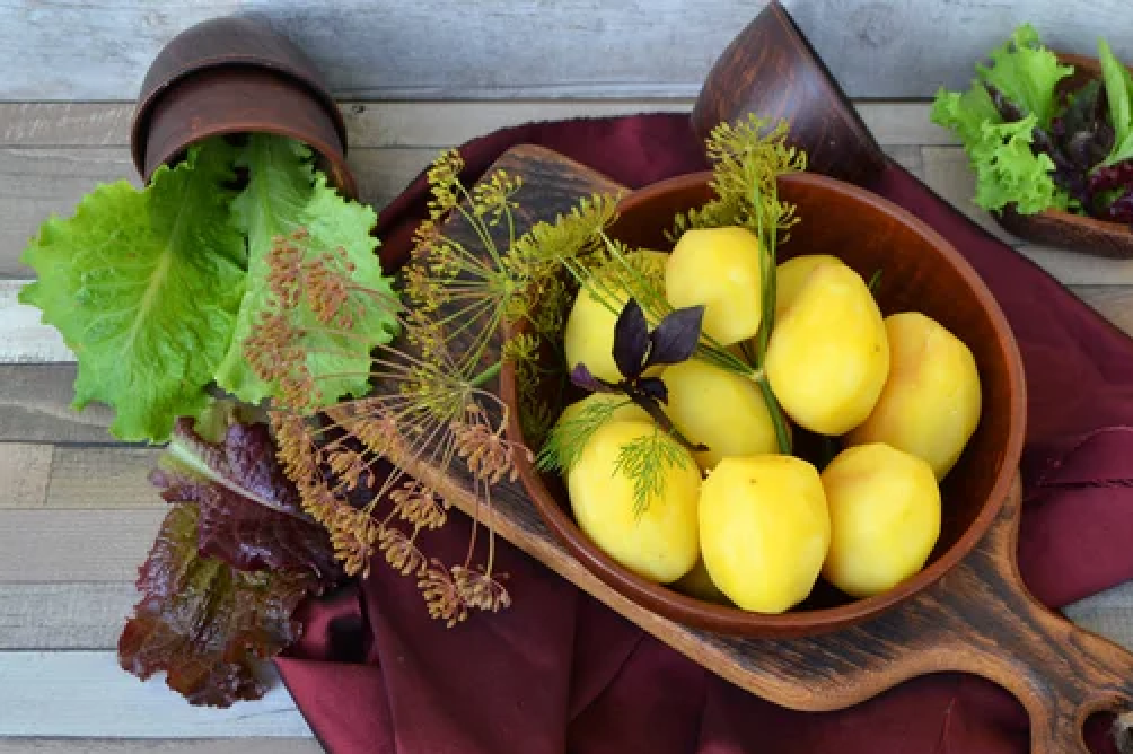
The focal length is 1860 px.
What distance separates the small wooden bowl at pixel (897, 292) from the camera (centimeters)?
78 cm
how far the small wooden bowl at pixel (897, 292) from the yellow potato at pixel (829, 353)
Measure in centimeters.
10 cm
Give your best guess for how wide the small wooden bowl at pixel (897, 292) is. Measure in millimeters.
195 mm
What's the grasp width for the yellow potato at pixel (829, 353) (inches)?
2 in
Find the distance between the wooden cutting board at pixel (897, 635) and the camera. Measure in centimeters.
77 cm
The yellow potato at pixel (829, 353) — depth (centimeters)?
69 cm
